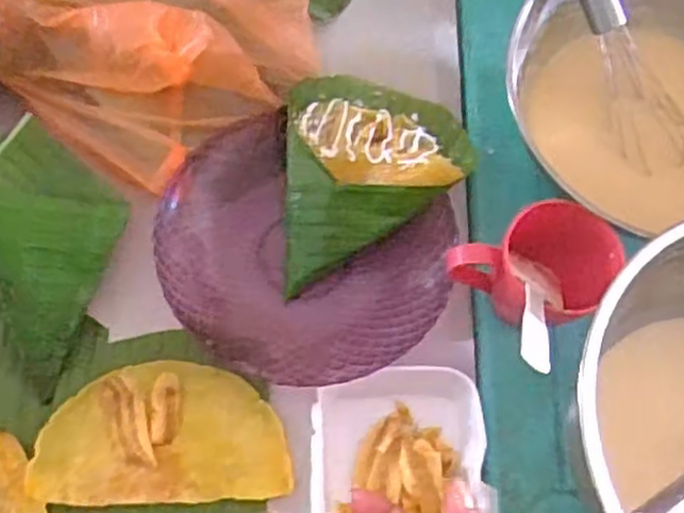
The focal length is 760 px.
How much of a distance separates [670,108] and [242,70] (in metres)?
0.332

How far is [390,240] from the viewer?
1.835 ft

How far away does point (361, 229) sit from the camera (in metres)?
0.535

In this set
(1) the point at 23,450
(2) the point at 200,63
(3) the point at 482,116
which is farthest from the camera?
(3) the point at 482,116

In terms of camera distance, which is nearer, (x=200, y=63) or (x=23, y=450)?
(x=23, y=450)

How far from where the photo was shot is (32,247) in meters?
0.520

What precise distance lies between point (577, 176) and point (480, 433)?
0.210m

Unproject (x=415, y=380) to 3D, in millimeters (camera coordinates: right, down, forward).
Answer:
(51, 87, 534)

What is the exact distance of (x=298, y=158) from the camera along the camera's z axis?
0.548 meters

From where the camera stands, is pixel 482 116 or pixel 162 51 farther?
pixel 482 116

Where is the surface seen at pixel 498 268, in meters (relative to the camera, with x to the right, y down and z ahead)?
(0.101, 0.008, 0.495)

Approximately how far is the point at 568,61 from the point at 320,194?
23.2cm

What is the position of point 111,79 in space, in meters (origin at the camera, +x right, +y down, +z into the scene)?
(-0.171, -0.131, 0.560)

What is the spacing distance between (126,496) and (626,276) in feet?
1.134

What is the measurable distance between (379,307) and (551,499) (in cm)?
17.8

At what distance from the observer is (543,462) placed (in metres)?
0.536

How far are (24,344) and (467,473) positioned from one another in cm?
31.3

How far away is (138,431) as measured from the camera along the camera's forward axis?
20.18 inches

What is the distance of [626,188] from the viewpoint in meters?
0.575

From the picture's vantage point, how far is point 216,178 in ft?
1.715

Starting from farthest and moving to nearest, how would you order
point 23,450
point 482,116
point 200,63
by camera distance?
point 482,116 → point 200,63 → point 23,450

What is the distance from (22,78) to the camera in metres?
0.572
